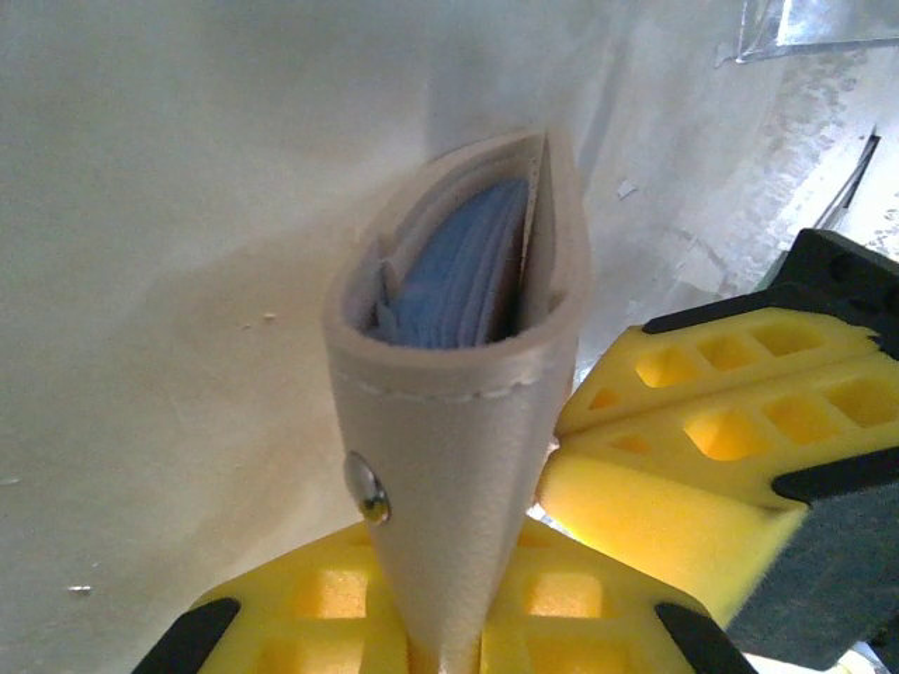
Looking at this frame, how far are the fingertips from the card holder @ (457, 421)? Roughly is fine.
Roughly 6 centimeters
